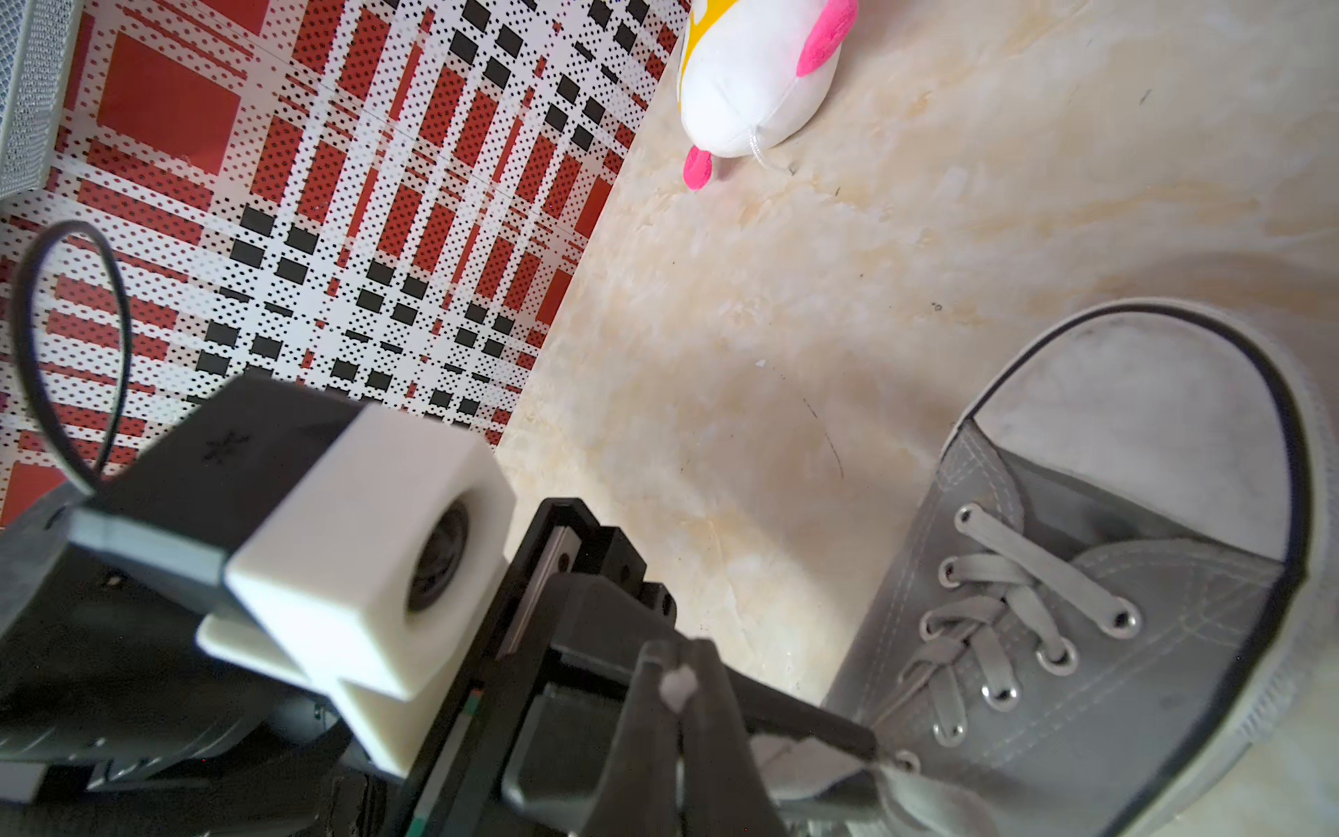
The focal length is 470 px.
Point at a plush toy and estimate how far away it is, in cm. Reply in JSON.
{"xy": [760, 47], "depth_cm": 25.8}
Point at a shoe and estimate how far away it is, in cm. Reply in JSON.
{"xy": [1090, 640], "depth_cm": 11.8}
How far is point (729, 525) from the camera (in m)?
0.27
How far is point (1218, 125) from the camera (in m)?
0.16
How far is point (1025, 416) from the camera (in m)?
0.14
